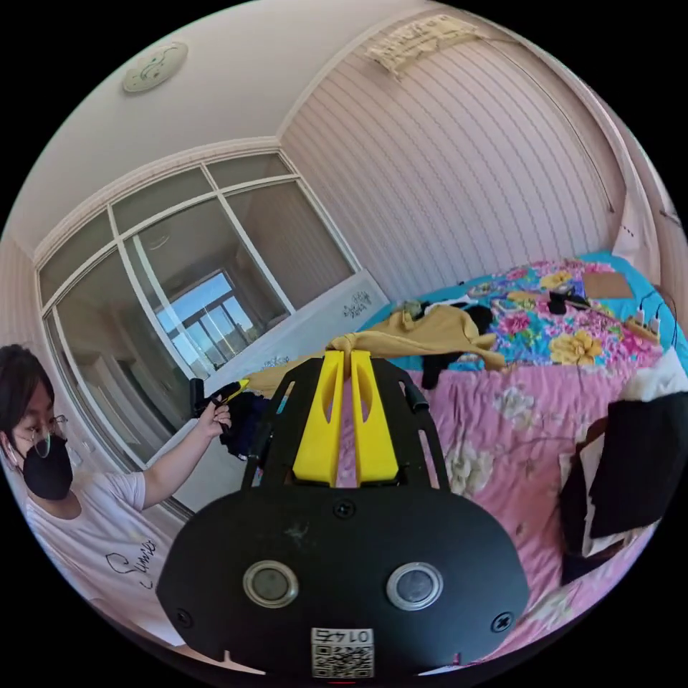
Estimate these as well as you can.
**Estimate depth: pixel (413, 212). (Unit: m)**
~1.319 m

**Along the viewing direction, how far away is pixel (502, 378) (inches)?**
~21.1 in

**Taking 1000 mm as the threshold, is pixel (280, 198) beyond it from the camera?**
Yes

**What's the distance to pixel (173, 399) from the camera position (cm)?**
~111.9 cm

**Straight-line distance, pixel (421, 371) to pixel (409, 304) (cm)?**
~66.4 cm

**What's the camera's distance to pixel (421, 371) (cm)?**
~84.0 cm

